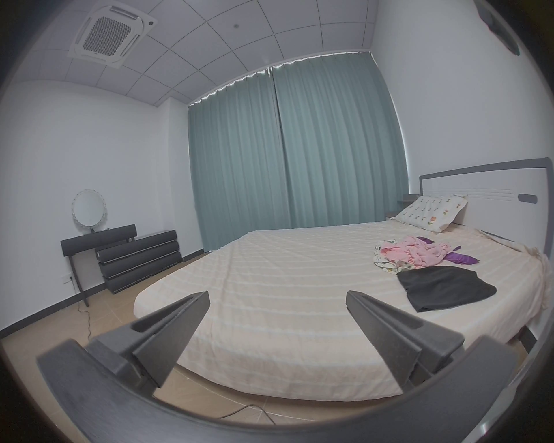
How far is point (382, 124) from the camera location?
1480 millimetres

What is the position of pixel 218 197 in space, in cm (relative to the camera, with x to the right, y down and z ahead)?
(-91.3, -37.6, 228.5)

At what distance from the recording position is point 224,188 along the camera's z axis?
2.23m

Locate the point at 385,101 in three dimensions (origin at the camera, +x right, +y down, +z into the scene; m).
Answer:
(1.477, -1.633, 1.388)

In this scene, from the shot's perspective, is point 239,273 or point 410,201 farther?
point 410,201

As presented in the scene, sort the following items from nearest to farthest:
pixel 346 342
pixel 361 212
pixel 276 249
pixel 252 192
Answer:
pixel 346 342
pixel 276 249
pixel 361 212
pixel 252 192

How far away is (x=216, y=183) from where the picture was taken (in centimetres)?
226.1

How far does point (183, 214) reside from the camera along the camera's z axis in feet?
7.30

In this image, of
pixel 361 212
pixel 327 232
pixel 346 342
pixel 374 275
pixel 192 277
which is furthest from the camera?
pixel 361 212

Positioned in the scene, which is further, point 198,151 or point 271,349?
point 198,151

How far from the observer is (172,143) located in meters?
2.01

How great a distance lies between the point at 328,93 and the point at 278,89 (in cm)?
73.0

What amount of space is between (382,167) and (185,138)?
3152 mm

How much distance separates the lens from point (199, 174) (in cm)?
232.6

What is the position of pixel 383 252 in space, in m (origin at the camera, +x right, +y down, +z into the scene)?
(0.505, 0.148, 0.611)

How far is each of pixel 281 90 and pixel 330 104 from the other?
74.8cm

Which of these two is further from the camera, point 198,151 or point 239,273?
point 198,151

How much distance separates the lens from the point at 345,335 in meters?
0.29

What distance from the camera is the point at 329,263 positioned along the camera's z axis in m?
0.70

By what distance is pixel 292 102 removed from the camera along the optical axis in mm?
1751

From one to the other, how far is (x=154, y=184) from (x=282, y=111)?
2341mm

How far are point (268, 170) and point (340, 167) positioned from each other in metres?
0.95

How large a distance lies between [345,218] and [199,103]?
3.16 metres
